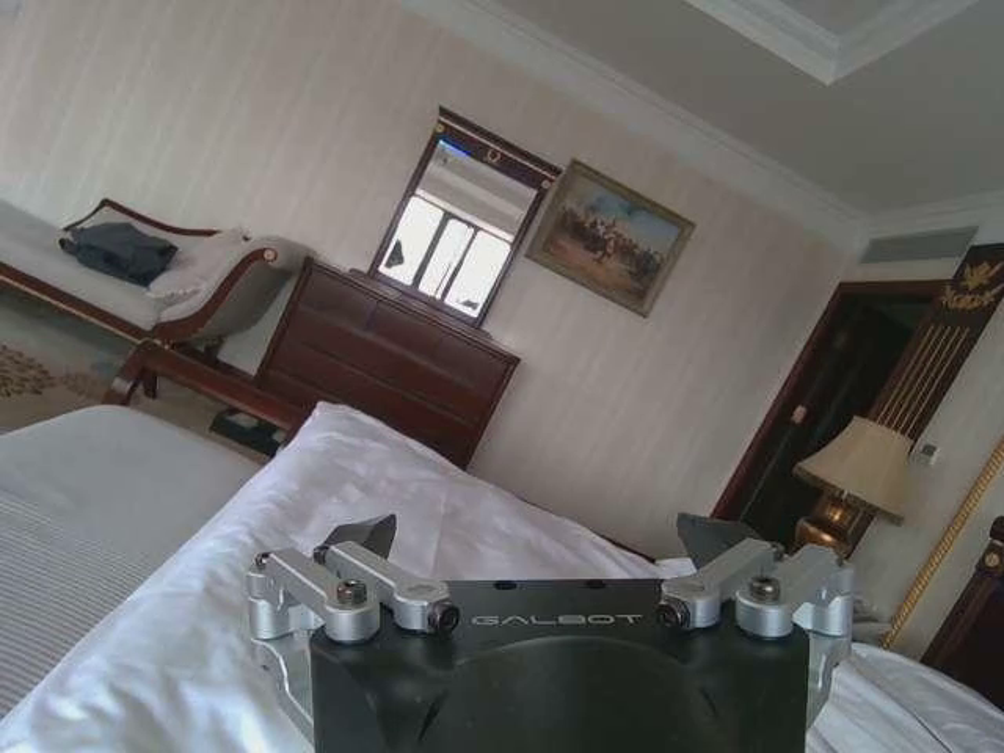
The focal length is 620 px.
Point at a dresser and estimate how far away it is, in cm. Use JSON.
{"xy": [353, 344], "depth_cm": 305.0}
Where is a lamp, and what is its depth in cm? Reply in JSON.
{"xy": [863, 466], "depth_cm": 236.5}
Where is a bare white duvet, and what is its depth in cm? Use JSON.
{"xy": [165, 675], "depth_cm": 57.1}
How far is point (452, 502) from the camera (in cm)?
138.8
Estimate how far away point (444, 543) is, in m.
1.136
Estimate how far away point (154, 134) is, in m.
3.267
